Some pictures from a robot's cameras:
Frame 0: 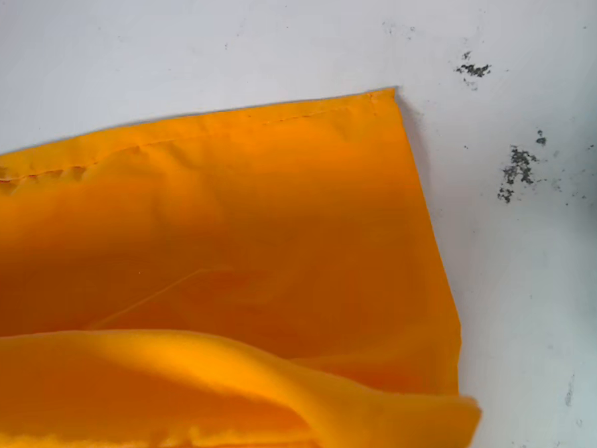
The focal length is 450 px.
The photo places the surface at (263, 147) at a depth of 14.6 inches.
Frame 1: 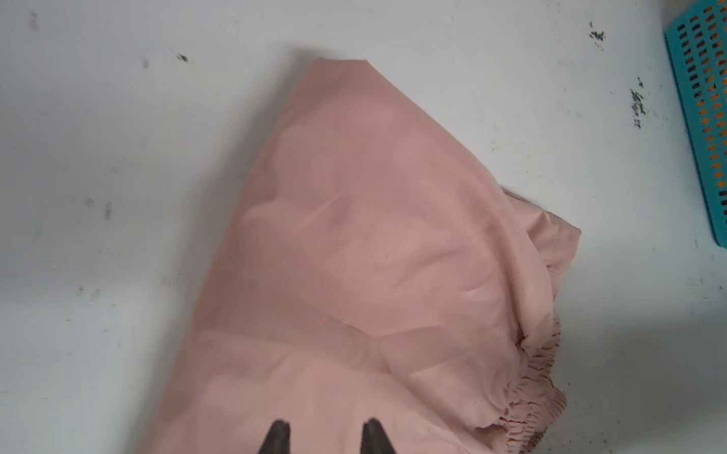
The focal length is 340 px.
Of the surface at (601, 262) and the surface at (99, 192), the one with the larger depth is the surface at (601, 262).
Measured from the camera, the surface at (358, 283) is 8.8 inches away.
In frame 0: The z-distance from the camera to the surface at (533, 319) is 12.0 inches.
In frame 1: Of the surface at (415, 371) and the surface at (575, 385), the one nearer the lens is the surface at (415, 371).
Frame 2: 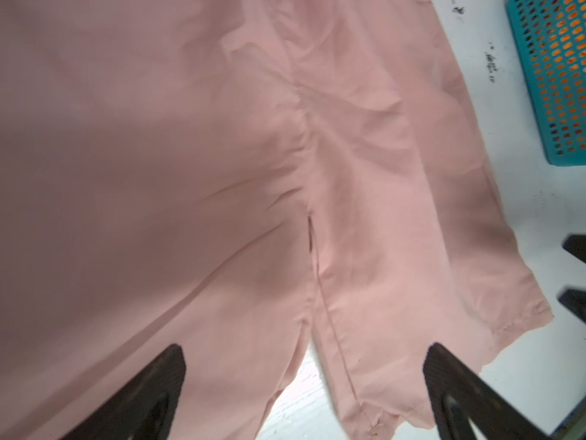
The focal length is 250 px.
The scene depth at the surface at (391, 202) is 6.9 inches.
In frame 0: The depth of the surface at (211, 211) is 14.3 inches.
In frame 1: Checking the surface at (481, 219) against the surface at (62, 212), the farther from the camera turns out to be the surface at (481, 219).
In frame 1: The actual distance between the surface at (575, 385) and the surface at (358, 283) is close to 9.3 inches.
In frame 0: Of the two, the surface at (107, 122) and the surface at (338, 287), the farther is the surface at (107, 122).
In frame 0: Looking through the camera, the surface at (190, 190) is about 14.5 inches away.
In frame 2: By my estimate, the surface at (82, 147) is 6.6 inches from the camera.
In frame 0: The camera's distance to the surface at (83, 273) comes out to 14.4 inches.
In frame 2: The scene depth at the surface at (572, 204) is 16.1 inches.
